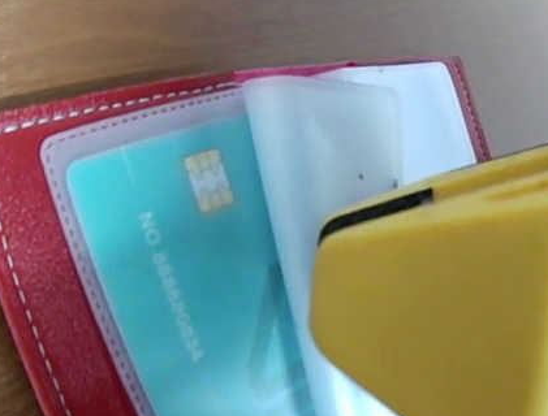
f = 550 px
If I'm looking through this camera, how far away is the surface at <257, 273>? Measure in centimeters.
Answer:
10.6
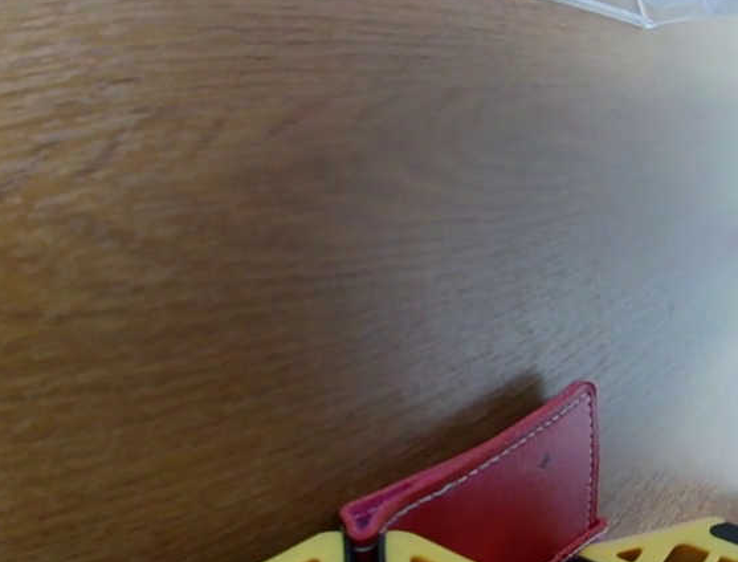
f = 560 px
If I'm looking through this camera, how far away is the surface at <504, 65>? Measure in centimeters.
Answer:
11.3
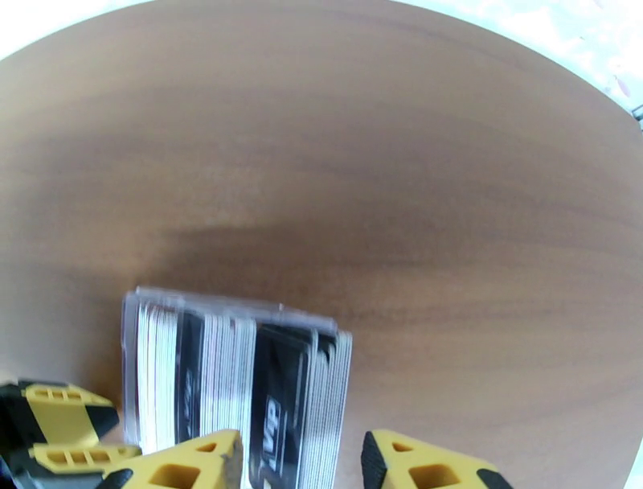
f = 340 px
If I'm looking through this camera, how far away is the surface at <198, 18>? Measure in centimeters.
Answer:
20.2
